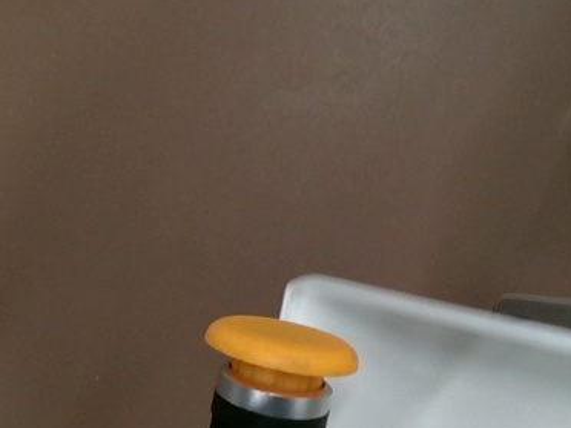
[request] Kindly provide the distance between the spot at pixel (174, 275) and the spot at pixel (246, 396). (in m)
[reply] That's roughly 0.303m.
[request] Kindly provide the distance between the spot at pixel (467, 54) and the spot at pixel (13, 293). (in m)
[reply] That's roughly 0.373m.
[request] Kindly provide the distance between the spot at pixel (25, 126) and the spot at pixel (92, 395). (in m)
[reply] That's roughly 0.205m.
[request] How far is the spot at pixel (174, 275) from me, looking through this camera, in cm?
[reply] 43.1cm, roughly.
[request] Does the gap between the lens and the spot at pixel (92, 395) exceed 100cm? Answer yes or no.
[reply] No.
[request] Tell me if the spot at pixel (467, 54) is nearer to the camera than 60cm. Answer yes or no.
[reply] Yes.
